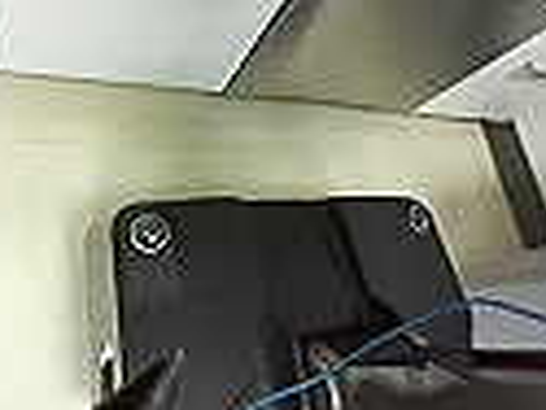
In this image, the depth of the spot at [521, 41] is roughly 1002 millimeters.
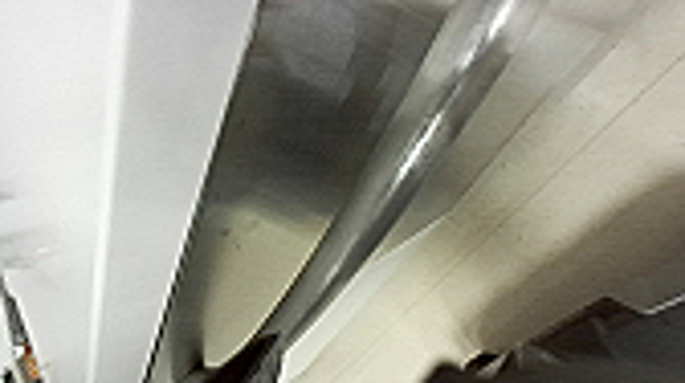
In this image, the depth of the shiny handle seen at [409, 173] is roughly 179 millimeters.
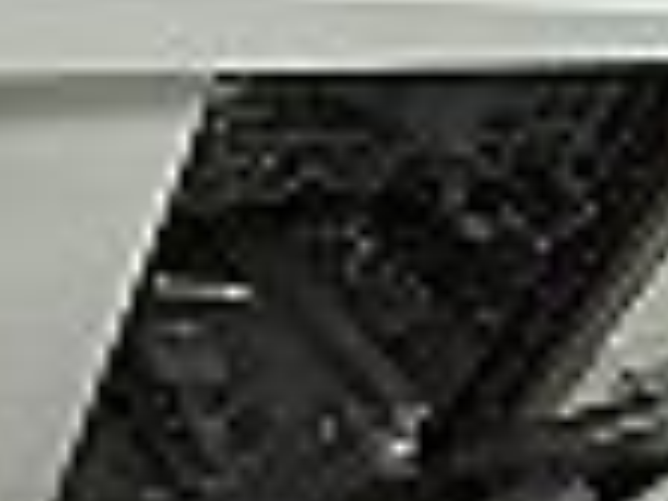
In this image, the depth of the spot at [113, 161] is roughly 543 millimeters.
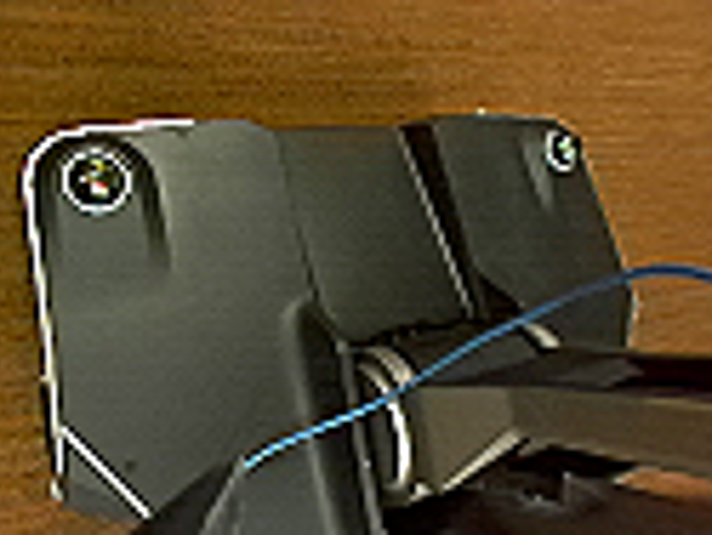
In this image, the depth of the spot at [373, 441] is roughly 414 millimeters.
